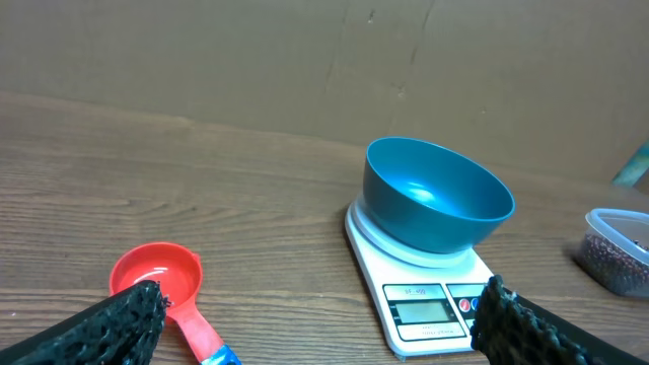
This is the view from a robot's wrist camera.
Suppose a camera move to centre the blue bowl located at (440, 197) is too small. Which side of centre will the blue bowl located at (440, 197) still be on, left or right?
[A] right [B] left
A
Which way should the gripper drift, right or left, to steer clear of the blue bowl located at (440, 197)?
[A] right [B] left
B
